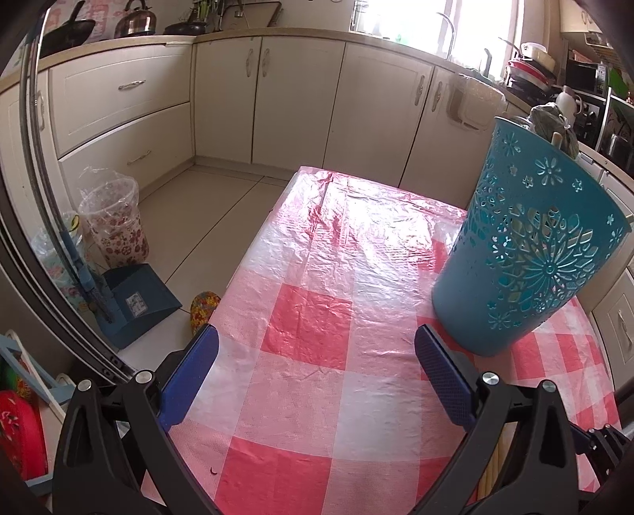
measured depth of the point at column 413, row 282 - 20.7 centimeters
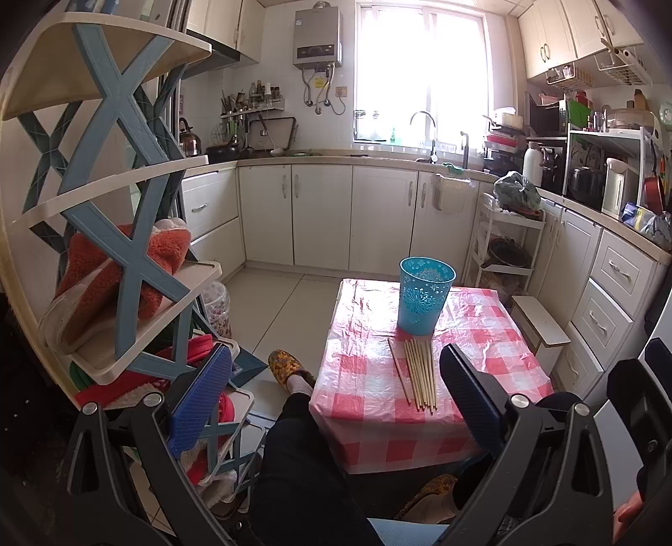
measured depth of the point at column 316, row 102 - 167.7 centimeters
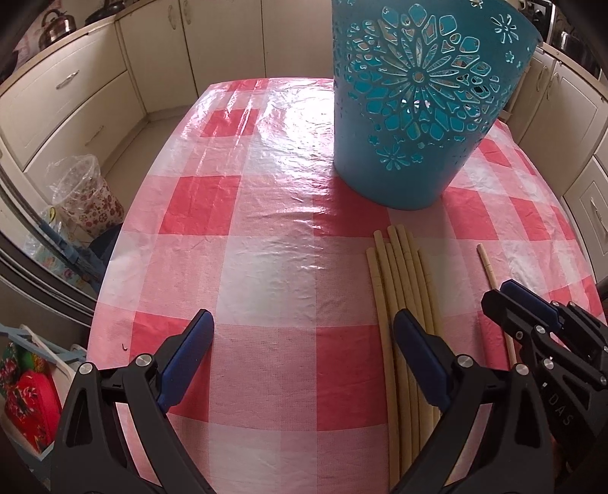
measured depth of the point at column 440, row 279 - 13.3 centimeters
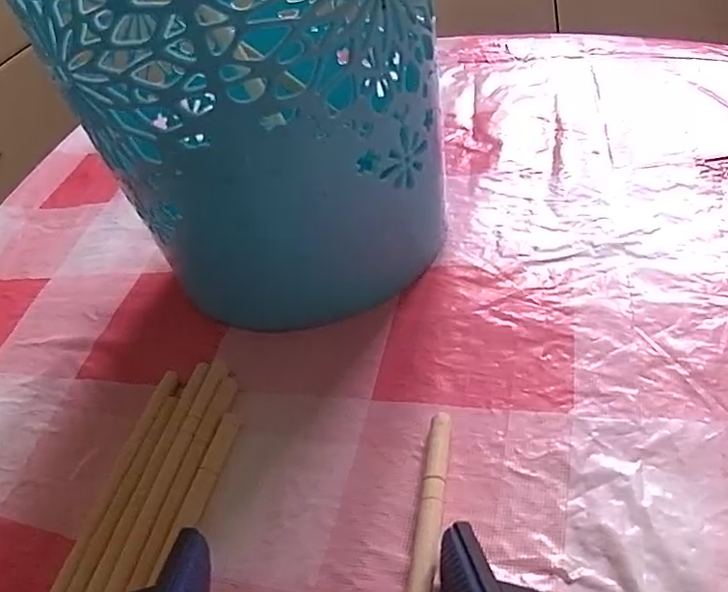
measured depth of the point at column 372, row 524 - 13.2 centimeters
